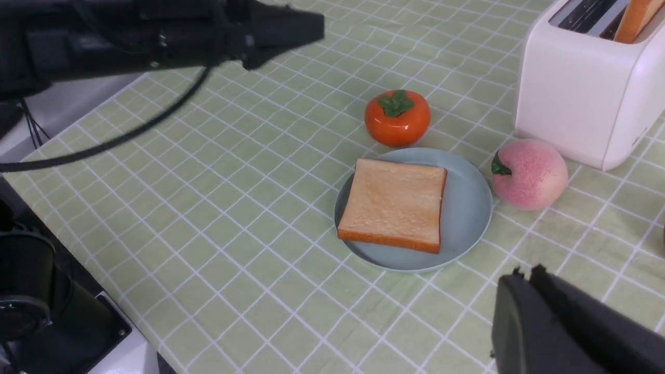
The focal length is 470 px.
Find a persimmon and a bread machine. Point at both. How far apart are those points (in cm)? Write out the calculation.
Persimmon: at (398, 116), depth ~ 61.5 cm
Bread machine: at (589, 103), depth ~ 48.2 cm
Gap in the image plane ~ 17.9 cm
Depth gap = 61.5 - 48.2 = 13.3 cm
Total distance = sqrt(gap in the image plane**2 + depth gap**2) = sqrt(17.9**2 + 13.3**2) = 22.3 cm
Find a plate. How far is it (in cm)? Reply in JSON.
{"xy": [467, 194], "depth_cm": 56.9}
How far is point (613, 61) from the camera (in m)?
0.441
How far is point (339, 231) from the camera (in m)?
0.543
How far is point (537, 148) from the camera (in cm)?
50.7
